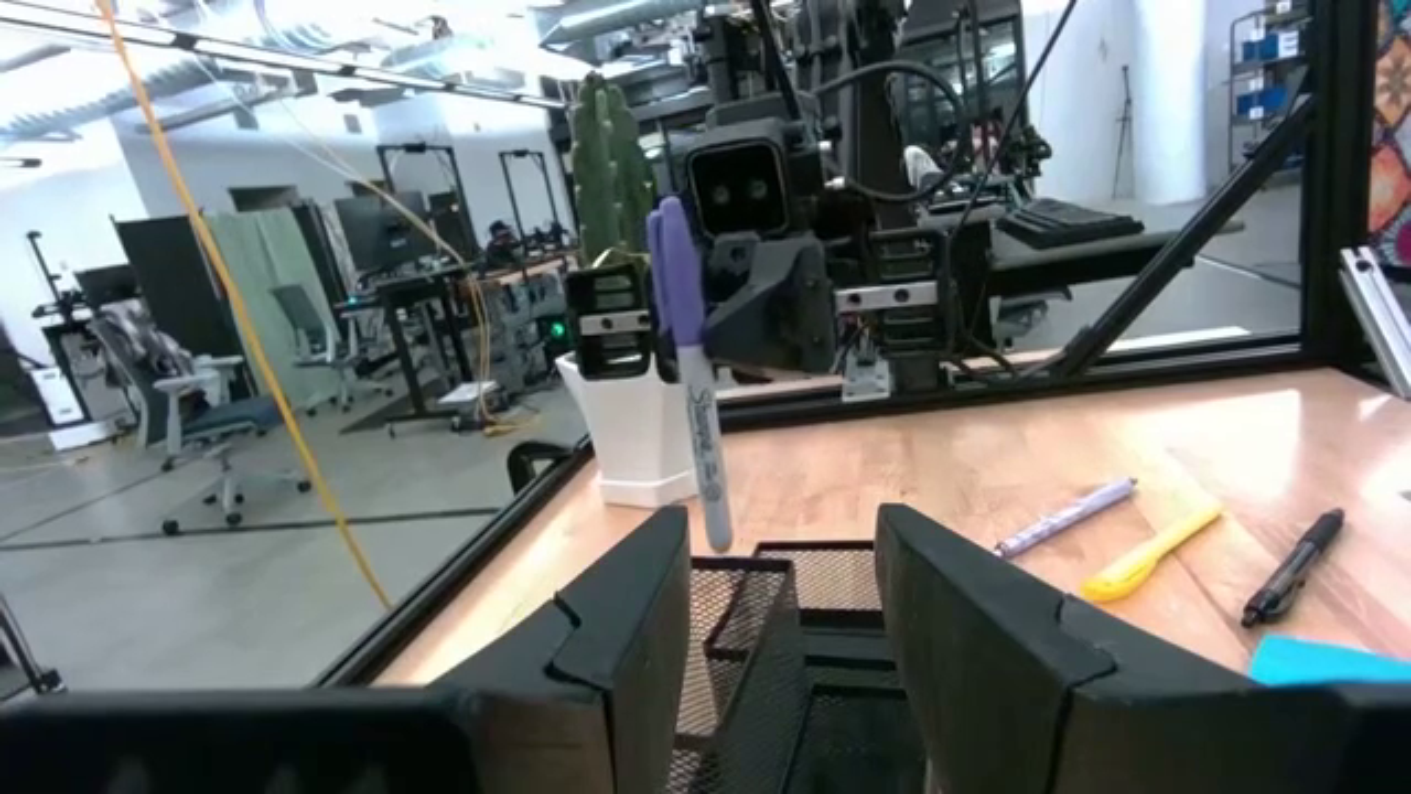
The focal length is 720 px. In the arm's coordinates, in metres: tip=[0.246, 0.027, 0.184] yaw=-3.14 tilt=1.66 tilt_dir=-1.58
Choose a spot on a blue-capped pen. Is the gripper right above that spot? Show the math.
Blue-capped pen: at (677, 296)
Spot straight below the gripper: below the picture
Error right in the picture ≈ -0.020 m
Error up in the picture ≈ 0.160 m
Picture right, in the arm's axes = (cos(yaw), sin(yaw)) = (cos(-3.14), sin(-3.14)) = (-1.000, -0.002)
Picture up, in the arm's axes = (-sin(yaw), cos(yaw)) = (0.002, -1.000)
Move = error right × picture right + error up × picture up = -0.020 × (-1.000, -0.002) + 0.160 × (0.002, -1.000) = (0.020, -0.160) m
Goal = tip + move = (0.246, 0.027) + (0.020, -0.160) = (0.266, -0.133) m
Distance to move = √(0.020² + (-0.160)²) = 0.161 m
Lined up (within 0.02 m)? 0.161 ≥ 0.02, so no
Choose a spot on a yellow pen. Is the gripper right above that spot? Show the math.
Yellow pen: at (1125, 574)
Spot straight below the gripper: below the picture
Error right in the picture ≈ 0.193 m
Error up in the picture ≈ 0.269 m
Picture right, in the arm's axes = (cos(yaw), sin(yaw)) = (cos(-3.14), sin(-3.14)) = (-1.000, -0.002)
Picture up, in the arm's axes = (-sin(yaw), cos(yaw)) = (0.002, -1.000)
Move = error right × picture right + error up × picture up = 0.193 × (-1.000, -0.002) + 0.269 × (0.002, -1.000) = (-0.192, -0.269) m
Goal = tip + move = (0.246, 0.027) + (-0.192, -0.269) = (0.054, -0.242) m
Distance to move = √((-0.192)² + (-0.269)²) = 0.330 m
Lined up (within 0.02 m)? 0.330 ≥ 0.02, so no
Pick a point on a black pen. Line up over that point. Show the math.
Black pen: at (1275, 596)
Spot straight below the gripper: below the picture
Error right in the picture ≈ 0.244 m
Error up in the picture ≈ 0.224 m
Picture right, in the arm's axes = (cos(yaw), sin(yaw)) = (cos(-3.14), sin(-3.14)) = (-1.000, -0.002)
Picture up, in the arm's axes = (-sin(yaw), cos(yaw)) = (0.002, -1.000)
Move = error right × picture right + error up × picture up = 0.244 × (-1.000, -0.002) + 0.224 × (0.002, -1.000) = (-0.244, -0.224) m
Goal = tip + move = (0.246, 0.027) + (-0.244, -0.224) = (0.002, -0.197) m
Distance to move = √((-0.244)² + (-0.224)²) = 0.331 m
Lined up before moving (within 0.02 m)? 0.331 ≥ 0.02, so no
